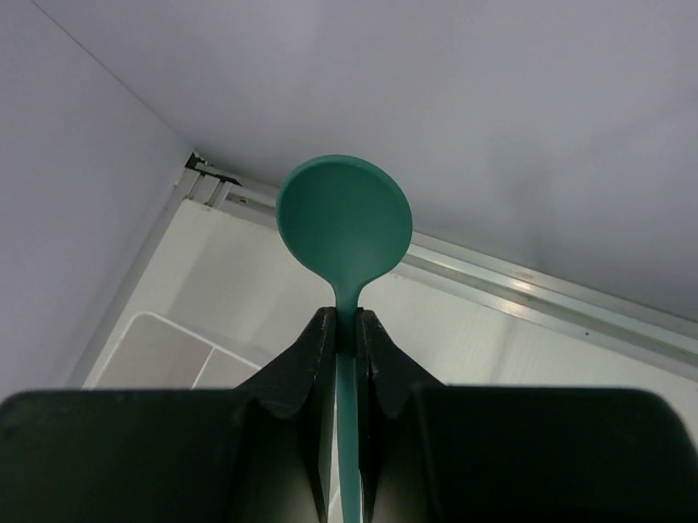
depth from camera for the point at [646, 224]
Maybe 231 mm.
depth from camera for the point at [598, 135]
Maybe 185 mm.
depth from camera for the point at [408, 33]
Maybe 178 mm.
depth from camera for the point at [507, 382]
Maybe 311 mm.
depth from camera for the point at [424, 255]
Maybe 378 mm.
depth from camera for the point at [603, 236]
Maybe 262 mm.
